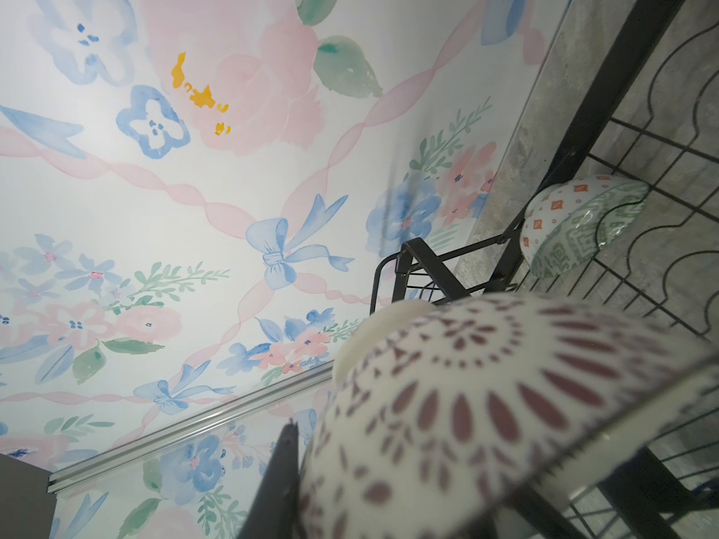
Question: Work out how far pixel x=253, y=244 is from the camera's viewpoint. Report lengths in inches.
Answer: Close to 16.4 inches.

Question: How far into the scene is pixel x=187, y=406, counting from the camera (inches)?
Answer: Roughly 24.3 inches.

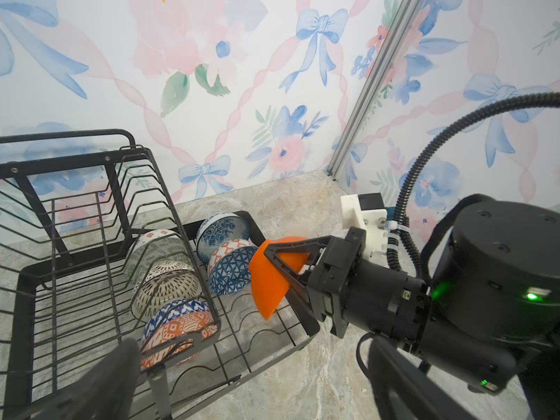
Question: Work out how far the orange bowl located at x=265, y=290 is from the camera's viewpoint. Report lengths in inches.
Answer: Close to 11.0 inches.

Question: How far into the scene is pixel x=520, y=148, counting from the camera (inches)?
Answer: Roughly 21.8 inches.

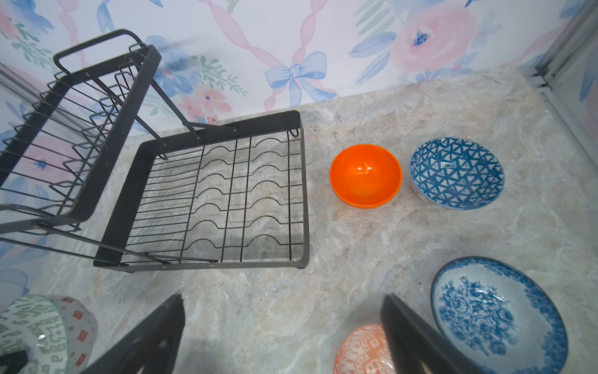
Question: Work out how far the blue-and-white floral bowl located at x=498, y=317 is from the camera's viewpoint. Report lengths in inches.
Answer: Close to 10.3 inches.

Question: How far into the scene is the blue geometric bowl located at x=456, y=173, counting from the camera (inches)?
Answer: Roughly 13.7 inches.

